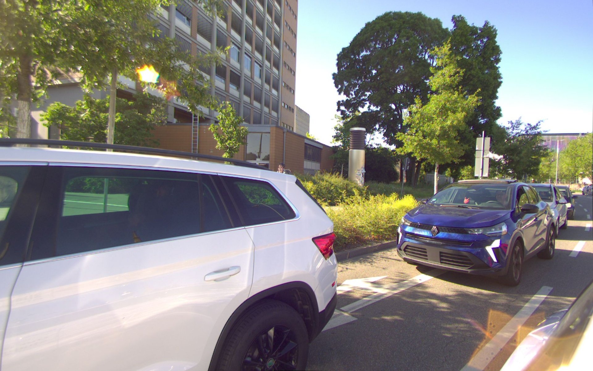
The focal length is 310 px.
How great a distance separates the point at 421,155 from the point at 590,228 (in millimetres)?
6143

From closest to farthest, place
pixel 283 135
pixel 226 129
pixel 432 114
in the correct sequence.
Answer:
1. pixel 432 114
2. pixel 226 129
3. pixel 283 135

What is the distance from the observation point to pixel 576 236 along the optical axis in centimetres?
894

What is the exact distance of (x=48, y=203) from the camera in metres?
1.34

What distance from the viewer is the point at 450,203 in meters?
5.60

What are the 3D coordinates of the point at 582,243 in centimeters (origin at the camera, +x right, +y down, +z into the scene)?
(753, 153, 795)

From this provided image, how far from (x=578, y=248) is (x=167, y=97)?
9505 millimetres

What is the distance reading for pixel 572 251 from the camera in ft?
22.8

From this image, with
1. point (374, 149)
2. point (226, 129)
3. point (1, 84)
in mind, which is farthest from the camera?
point (374, 149)

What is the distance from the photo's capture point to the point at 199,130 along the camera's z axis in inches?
955

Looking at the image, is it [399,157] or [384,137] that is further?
[384,137]

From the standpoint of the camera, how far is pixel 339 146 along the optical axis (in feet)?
73.7

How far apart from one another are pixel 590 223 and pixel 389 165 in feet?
94.0

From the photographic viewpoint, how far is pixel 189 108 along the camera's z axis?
4.67 m

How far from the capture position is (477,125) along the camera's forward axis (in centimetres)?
3147

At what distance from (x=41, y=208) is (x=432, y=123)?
10905mm

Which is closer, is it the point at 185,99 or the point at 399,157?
the point at 185,99

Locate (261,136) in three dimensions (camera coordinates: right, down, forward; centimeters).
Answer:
(-269, -377, 2656)

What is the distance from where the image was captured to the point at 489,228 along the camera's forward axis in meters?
4.45

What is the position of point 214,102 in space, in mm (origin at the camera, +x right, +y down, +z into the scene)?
(-1236, -1212, 4876)

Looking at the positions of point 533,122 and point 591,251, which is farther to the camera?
point 533,122

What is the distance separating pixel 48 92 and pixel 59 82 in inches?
30.9

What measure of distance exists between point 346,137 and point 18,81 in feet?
65.1
